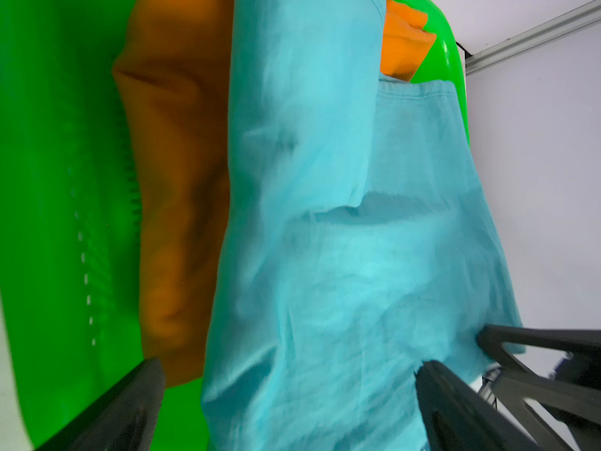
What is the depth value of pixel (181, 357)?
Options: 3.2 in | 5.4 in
5.4 in
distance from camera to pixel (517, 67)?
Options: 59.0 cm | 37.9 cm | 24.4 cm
59.0 cm
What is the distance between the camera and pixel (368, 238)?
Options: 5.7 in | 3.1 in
5.7 in
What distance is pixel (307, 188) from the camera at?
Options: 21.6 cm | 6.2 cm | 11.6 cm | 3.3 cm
11.6 cm
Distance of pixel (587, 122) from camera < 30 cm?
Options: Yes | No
No
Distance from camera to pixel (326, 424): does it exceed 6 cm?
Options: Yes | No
Yes
